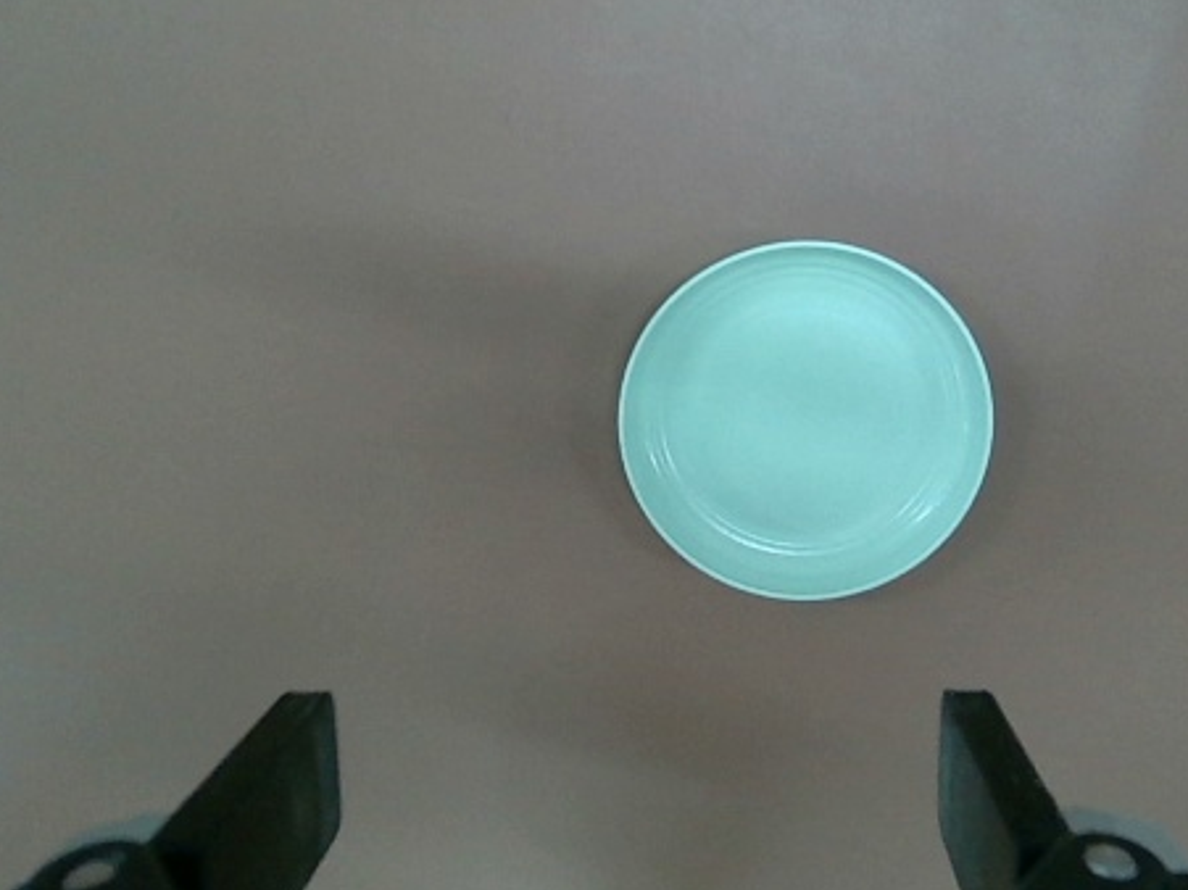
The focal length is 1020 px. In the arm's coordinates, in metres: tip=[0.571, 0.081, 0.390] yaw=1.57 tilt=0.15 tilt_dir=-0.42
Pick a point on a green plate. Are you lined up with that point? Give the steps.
Green plate: pixel (807, 388)
Spot straight below the gripper: (730, 281)
Offset right in the picture ≈ 0.041 m
Offset up in the picture ≈ -0.060 m
Picture right, in the arm's axes = (cos(yaw), sin(yaw)) = (cos(1.57), sin(1.57)) = (0.001, 1.000)
Picture up, in the arm's axes = (-sin(yaw), cos(yaw)) = (-1.000, 0.001)
Move = offset right × picture right + offset up × picture up = 0.041 × (0.001, 1.000) + (-0.060) × (-1.000, 0.001) = (0.060, 0.041) m
New position = tip + move = (0.571, 0.081) + (0.060, 0.041) = (0.631, 0.122) m
Length of the move = √(0.060² + 0.041²) = 0.073 m
Lined up (within 0.02 m)? 0.073 ≥ 0.02, so no
